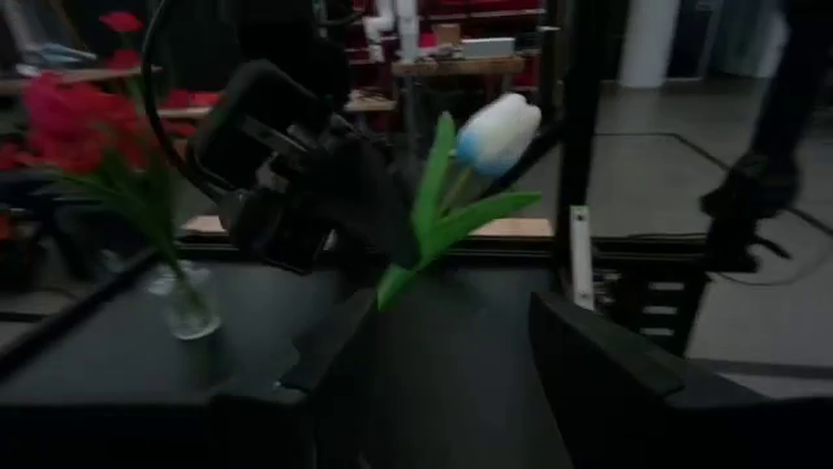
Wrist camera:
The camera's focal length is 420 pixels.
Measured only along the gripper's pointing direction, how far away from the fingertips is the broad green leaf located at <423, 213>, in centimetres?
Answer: 14.2 centimetres
